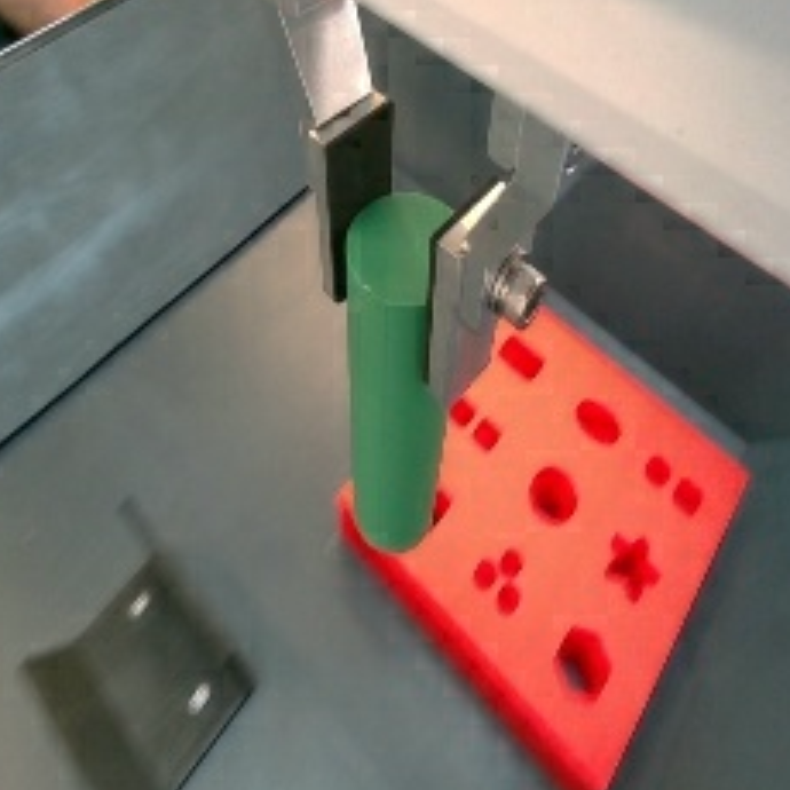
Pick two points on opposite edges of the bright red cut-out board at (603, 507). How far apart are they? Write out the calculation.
True size ≈ 23.8 cm
Edge pixels: (454, 660), (685, 424)
Size in the image = √((685 − 454)² + (660 − 424)²) = 330 px
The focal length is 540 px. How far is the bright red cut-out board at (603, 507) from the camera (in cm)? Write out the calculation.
Depth = focal length × true size ÷ size in the image = 540 × 23.8 ÷ 330 = 38.9 cm
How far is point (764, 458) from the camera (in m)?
0.458
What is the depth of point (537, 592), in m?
0.376
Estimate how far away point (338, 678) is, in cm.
39.9
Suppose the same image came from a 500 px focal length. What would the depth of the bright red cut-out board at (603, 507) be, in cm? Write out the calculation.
Depth = focal length × true size ÷ size in the image = 500 × 23.8 ÷ 330 = 36.1 cm
